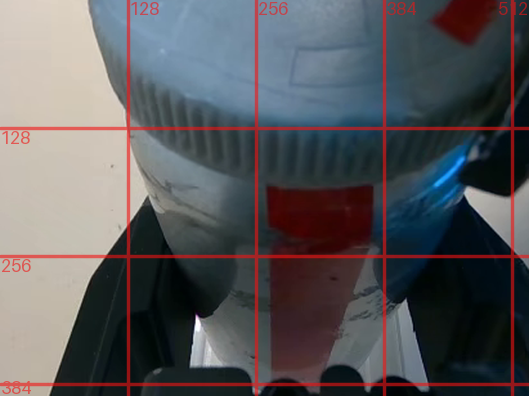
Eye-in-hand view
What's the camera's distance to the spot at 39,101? 0.296 metres.
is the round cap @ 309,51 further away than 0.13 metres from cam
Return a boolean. False
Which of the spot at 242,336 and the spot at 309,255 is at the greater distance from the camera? The spot at 242,336.
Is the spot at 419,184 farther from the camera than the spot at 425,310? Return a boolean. False
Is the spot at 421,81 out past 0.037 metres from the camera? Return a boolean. True
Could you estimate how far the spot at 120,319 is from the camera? 0.079 metres.
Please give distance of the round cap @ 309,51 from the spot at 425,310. 0.059 metres.
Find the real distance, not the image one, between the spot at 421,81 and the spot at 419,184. 0.015 metres.
